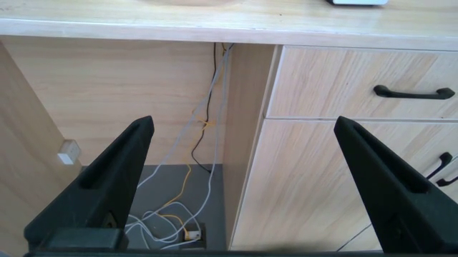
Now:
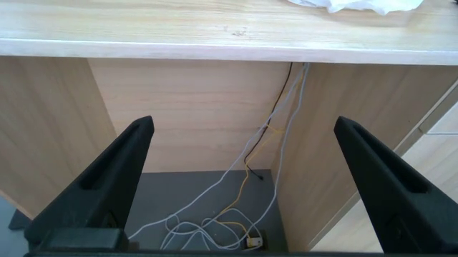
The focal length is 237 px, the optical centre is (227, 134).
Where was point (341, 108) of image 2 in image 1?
[239, 97]
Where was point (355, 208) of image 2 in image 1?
[247, 199]
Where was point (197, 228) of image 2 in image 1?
[136, 221]
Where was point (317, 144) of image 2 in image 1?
[233, 136]
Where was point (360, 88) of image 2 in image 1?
[244, 75]
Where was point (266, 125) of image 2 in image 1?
[205, 118]
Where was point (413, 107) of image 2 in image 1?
[259, 91]
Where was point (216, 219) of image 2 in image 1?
[157, 212]
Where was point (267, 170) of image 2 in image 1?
[217, 165]
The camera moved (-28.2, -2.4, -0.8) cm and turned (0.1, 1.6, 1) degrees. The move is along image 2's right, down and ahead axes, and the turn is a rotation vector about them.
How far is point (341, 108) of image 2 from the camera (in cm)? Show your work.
In image 1: (239, 97)
Lens distortion: small
Corrected for the turn = (239, 97) rotated by (-0.1, -1.6, -1) degrees = (232, 97)
Disparity in x = 232 - 341 = -109 px
Pixels from centre = 232 - 227 = 5 px
Depth = (focal length · move right - pixels from centre · move ahead) / disparity = (237 · (-28.2) - 5 · (-0.8)) / (-109) = (-6683.4 - (-4)) / (-109) = -6679.4 / (-109) = 61.3 cm
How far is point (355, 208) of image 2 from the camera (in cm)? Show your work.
In image 1: (247, 199)
Lens distortion: small
Corrected for the turn = (247, 199) rotated by (-0.1, -1.6, -1) degrees = (241, 199)
Disparity in x = 241 - 355 = -114 px
Pixels from centre = 241 - 227 = 14 px
Depth = (focal length · move right - pixels from centre · move ahead) / disparity = (237 · (-28.2) - 14 · (-0.8)) / (-114) = (-6683.4 - (-11.2)) / (-114) = -6672.2 / (-114) = 58.5 cm
